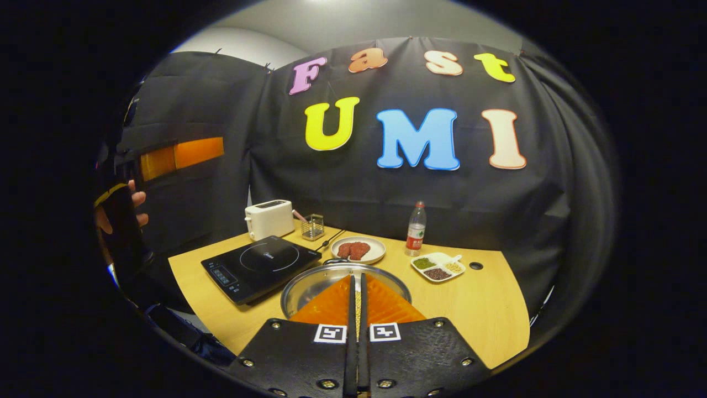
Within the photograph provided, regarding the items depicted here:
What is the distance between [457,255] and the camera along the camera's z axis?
576 millimetres

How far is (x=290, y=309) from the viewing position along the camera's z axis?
291 mm

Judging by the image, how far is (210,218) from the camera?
942 millimetres

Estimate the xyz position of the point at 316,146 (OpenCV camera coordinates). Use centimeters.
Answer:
(-19.5, -33.1, 84.9)

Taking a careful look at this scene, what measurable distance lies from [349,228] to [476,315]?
0.714m

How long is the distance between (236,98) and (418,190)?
145.9 centimetres

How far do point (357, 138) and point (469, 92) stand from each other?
0.607 m

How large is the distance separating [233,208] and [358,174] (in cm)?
82.6

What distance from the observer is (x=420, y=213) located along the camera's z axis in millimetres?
597

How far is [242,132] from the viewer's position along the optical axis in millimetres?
911

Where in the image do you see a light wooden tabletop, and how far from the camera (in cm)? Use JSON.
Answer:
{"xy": [475, 309], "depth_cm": 28.3}

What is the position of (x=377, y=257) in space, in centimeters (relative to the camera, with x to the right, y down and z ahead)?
(7.9, 21.0, 57.2)

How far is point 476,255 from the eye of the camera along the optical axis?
21.68 inches

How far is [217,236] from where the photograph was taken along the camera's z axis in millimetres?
970

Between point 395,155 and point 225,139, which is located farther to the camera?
point 225,139

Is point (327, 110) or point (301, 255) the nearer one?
point (301, 255)

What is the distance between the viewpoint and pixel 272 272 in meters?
0.403
